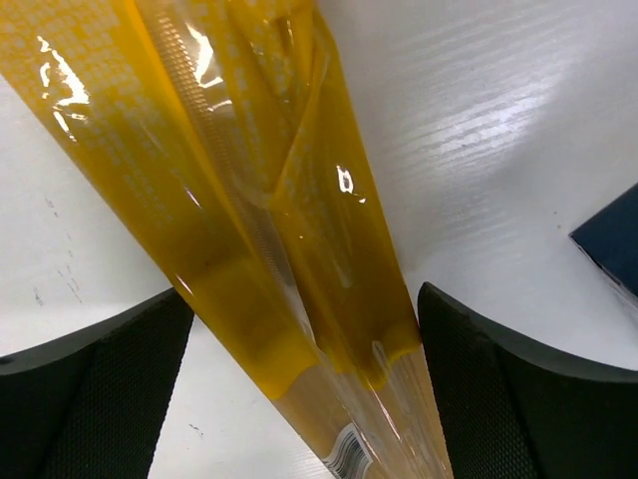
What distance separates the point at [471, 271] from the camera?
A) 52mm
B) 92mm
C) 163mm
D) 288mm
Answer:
C) 163mm
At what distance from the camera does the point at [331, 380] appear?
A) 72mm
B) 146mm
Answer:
B) 146mm
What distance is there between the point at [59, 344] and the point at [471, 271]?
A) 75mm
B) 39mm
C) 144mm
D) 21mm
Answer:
C) 144mm
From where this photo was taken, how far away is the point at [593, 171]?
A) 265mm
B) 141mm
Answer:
B) 141mm
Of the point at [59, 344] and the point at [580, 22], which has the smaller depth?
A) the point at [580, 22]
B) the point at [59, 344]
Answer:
B) the point at [59, 344]
